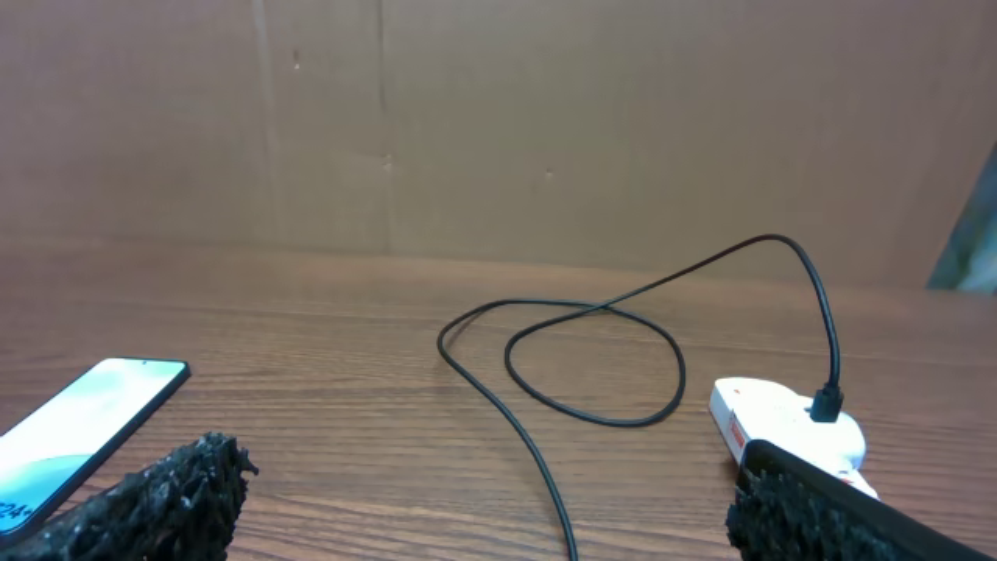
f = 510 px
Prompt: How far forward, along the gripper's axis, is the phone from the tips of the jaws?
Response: 17.8 cm from the fingertips.

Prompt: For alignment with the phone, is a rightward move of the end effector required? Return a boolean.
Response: false

